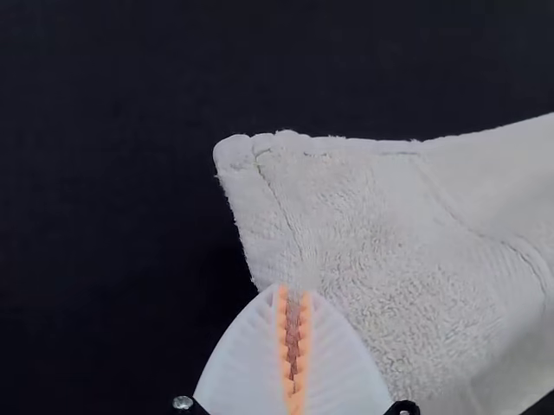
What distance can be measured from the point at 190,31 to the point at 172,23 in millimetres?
12

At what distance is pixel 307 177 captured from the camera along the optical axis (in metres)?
0.152

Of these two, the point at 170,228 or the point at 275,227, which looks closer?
the point at 275,227

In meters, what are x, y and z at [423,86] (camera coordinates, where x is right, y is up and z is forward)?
(0.068, 0.071, 0.246)

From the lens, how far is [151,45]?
0.213 metres

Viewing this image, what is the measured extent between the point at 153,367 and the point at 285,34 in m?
0.175

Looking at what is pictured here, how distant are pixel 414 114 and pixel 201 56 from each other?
11.1 cm

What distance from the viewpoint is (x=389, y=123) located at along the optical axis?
22.9 cm

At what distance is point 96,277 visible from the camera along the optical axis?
16.9 centimetres

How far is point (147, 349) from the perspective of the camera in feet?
0.540

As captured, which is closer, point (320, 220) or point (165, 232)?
point (320, 220)

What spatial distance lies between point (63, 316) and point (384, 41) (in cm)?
21.6

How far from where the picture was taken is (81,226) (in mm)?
174

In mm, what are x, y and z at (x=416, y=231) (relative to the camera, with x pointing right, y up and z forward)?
(39, -5, 155)

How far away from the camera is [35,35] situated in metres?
0.199

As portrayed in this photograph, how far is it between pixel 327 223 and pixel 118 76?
0.128 metres

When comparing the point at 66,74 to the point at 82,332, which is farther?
the point at 66,74

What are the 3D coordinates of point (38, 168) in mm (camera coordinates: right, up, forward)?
(-112, 21, 177)

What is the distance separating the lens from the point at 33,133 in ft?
0.595

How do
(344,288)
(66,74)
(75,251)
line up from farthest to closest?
(66,74) > (75,251) > (344,288)

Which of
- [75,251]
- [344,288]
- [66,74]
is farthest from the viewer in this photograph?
[66,74]

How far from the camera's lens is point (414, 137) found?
0.230 meters
